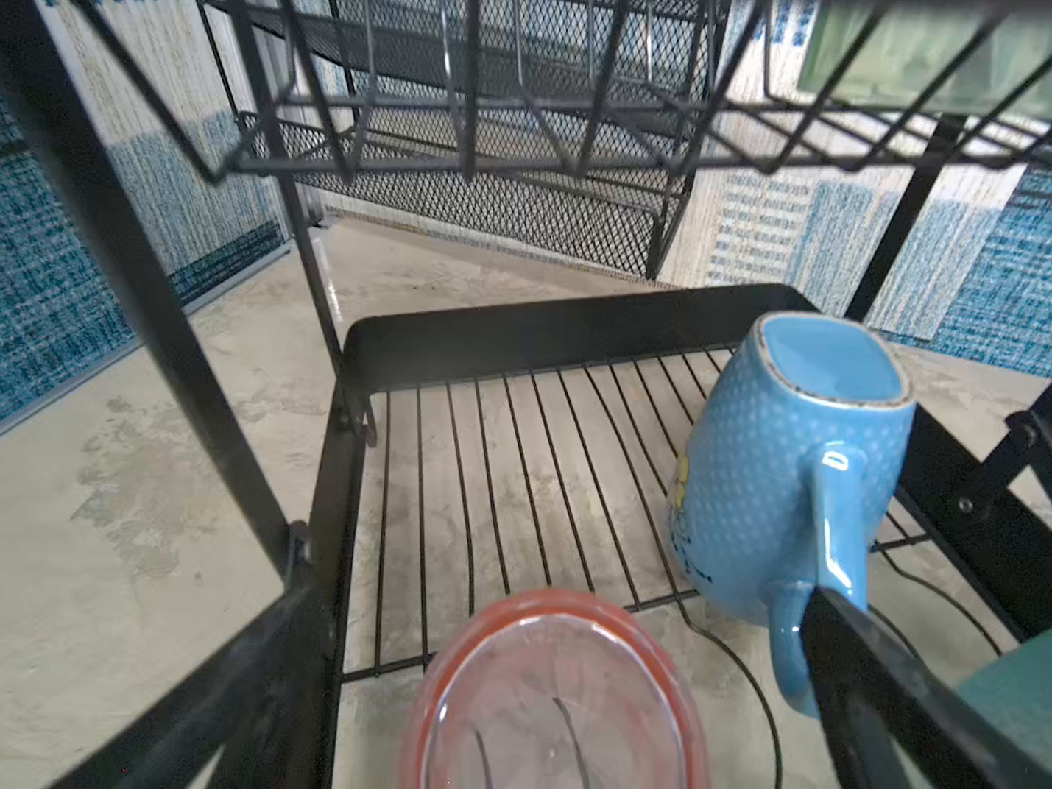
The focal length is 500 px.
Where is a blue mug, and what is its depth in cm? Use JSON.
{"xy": [797, 444], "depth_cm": 16.6}
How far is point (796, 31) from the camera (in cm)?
35.7
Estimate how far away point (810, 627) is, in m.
0.095
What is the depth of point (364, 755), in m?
0.176
